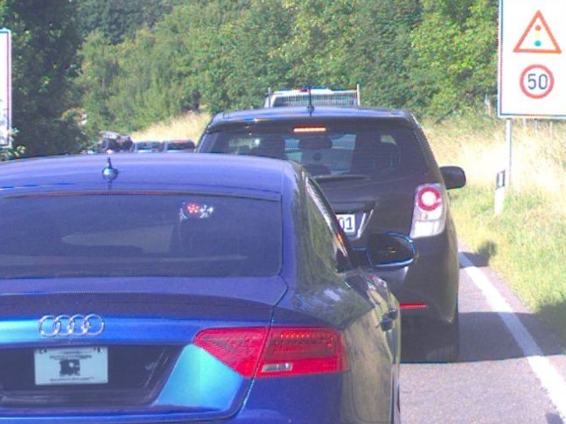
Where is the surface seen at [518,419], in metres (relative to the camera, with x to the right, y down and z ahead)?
(1.19, 1.04, 15.16)

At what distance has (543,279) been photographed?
89.6 ft

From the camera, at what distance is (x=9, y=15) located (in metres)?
55.0

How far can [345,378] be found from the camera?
871 cm

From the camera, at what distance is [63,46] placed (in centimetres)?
5786

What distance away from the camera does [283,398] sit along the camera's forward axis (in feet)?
28.2

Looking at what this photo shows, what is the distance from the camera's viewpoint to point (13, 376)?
8600 mm

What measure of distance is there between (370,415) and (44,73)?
4302 cm

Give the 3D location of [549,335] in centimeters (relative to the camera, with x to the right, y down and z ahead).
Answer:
(188, 86, 2107)

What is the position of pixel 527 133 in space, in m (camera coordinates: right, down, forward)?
(3.60, -1.16, 44.07)

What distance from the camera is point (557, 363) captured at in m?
18.6

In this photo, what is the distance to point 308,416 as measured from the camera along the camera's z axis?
8632mm

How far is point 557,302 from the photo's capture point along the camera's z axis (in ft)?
80.5

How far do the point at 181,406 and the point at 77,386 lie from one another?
0.32 metres
